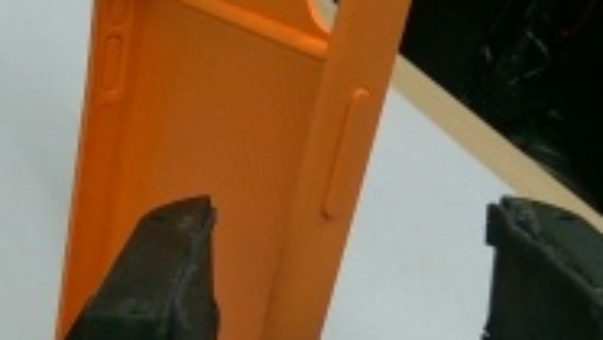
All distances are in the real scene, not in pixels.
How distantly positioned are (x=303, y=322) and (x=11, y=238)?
8.64 inches

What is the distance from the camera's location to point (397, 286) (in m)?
0.350

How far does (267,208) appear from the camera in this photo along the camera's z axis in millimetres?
127

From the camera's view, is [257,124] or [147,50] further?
[147,50]

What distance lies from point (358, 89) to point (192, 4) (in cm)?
5.5

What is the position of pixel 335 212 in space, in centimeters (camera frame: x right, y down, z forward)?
(0.5, 0.6, 9.9)

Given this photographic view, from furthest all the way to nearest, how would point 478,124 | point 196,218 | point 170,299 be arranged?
point 478,124 → point 196,218 → point 170,299

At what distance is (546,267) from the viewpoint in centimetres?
8.7

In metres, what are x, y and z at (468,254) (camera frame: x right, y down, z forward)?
(0.094, 0.048, 0.394)

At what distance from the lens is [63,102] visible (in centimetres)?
37.6

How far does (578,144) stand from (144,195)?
1928mm

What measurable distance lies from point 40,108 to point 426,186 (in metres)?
0.228

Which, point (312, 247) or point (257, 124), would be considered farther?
point (257, 124)

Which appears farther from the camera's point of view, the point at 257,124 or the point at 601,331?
the point at 257,124

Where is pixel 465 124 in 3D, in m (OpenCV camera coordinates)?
(0.133, -0.036, 0.576)

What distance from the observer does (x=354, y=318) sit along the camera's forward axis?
321 millimetres

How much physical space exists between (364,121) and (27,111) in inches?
11.90

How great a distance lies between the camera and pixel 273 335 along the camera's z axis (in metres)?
0.105

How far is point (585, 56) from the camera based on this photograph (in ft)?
6.491

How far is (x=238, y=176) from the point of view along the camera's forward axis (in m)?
0.132

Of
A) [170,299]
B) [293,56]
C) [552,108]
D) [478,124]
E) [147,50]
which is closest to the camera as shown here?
[170,299]

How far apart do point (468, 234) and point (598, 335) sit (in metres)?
0.342

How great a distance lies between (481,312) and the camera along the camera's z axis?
35.7 centimetres
